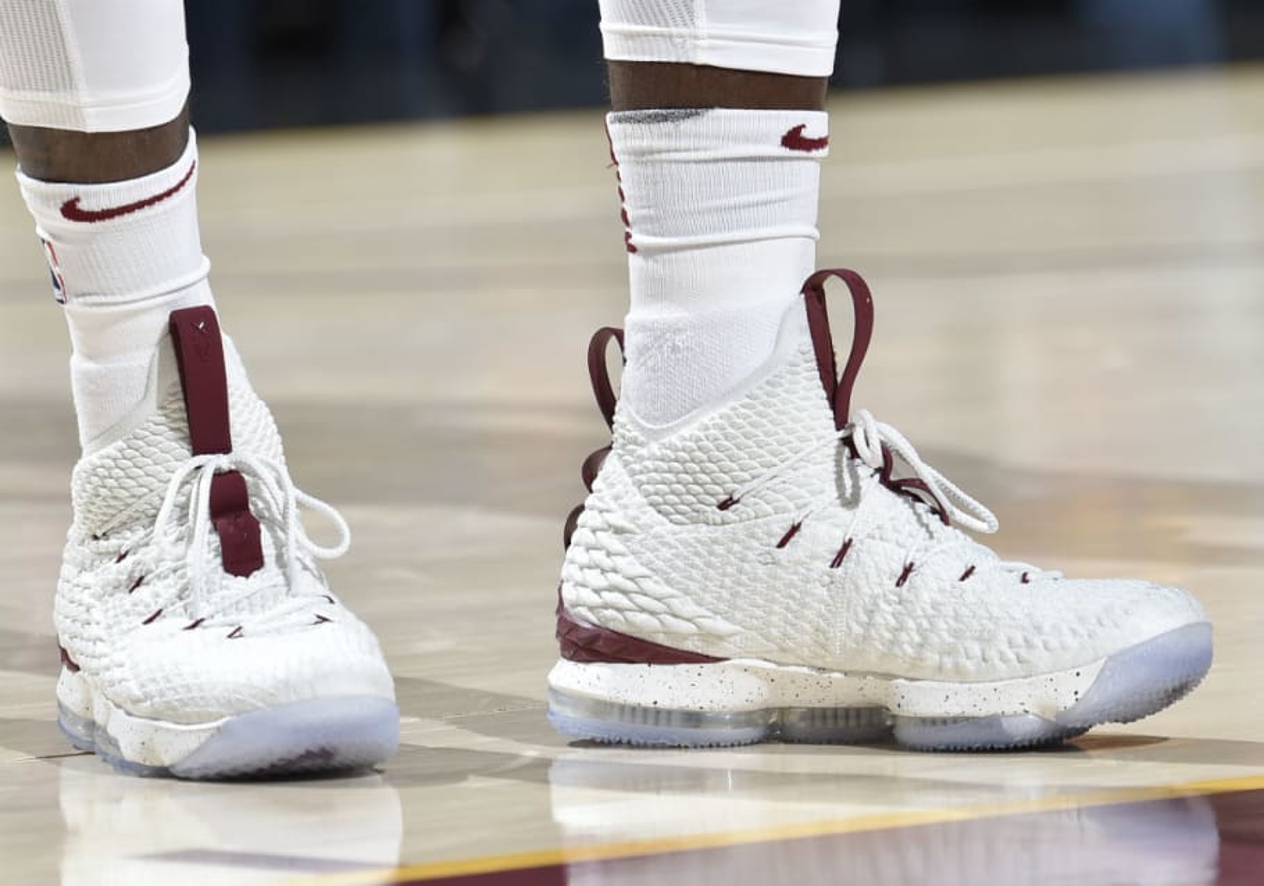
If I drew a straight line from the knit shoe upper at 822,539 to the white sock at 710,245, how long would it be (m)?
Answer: 0.16 metres.
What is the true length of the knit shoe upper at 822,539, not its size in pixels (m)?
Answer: 0.32 metres.
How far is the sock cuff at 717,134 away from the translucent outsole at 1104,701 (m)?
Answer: 0.35 metres.
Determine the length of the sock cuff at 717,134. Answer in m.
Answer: 0.11 metres.
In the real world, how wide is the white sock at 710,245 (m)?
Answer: 0.10 metres.
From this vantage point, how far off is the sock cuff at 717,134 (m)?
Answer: 1.97 metres.
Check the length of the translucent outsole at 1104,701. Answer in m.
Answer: 0.33 metres.
